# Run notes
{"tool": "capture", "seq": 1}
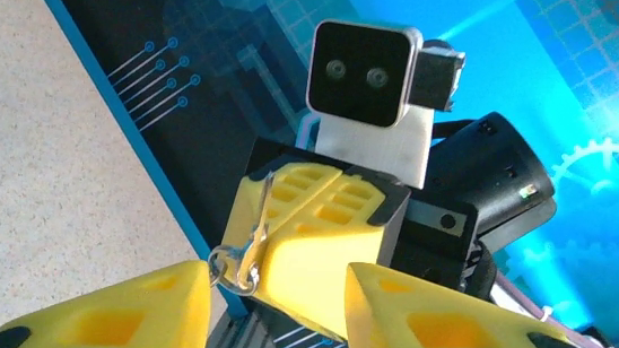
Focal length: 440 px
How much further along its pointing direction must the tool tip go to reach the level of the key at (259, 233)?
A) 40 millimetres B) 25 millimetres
B
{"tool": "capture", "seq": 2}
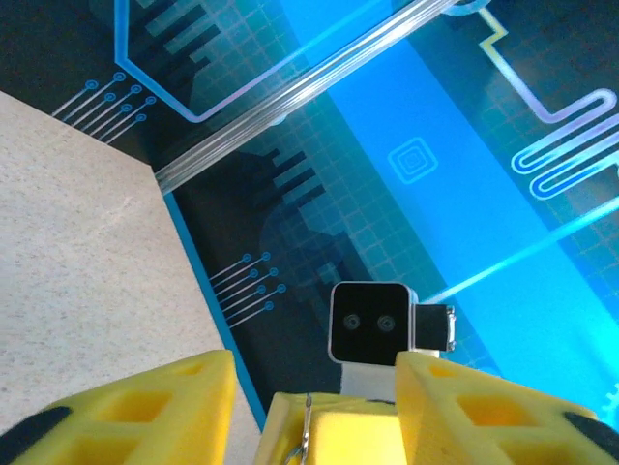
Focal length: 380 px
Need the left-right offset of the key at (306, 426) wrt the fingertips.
left by 2 millimetres
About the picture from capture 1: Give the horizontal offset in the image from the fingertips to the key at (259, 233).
left by 5 millimetres
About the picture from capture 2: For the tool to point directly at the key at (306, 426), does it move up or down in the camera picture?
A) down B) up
A
